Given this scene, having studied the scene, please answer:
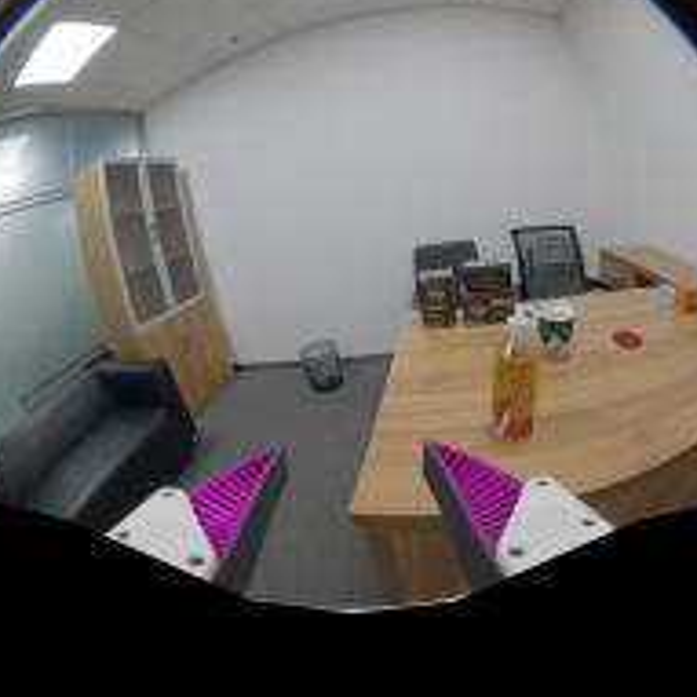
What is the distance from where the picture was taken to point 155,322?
168.3 cm

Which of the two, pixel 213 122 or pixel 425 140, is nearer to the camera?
pixel 425 140

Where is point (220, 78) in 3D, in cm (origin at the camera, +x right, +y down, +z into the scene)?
(-94.3, -189.5, 149.2)

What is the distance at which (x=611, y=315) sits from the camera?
67.7 centimetres

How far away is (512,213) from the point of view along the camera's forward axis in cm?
163.9

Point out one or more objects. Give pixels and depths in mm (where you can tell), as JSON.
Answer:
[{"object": "bottle", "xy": [516, 377], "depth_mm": 394}, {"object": "desk", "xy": [622, 410]}]

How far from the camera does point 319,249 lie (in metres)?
1.987

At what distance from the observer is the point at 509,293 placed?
76.5cm

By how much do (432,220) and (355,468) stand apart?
1.453m

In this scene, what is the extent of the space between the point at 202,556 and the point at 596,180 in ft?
7.915

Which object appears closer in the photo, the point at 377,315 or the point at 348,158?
the point at 348,158

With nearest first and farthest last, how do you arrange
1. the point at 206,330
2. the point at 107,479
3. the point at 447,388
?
1. the point at 447,388
2. the point at 107,479
3. the point at 206,330

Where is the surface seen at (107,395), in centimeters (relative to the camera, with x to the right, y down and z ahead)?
(-138.4, 30.6, 142.2)

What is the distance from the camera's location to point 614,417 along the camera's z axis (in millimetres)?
373

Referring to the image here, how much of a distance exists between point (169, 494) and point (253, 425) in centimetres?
189.4

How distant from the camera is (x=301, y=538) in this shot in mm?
1073

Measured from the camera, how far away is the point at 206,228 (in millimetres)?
2052

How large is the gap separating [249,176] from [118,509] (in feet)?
6.827
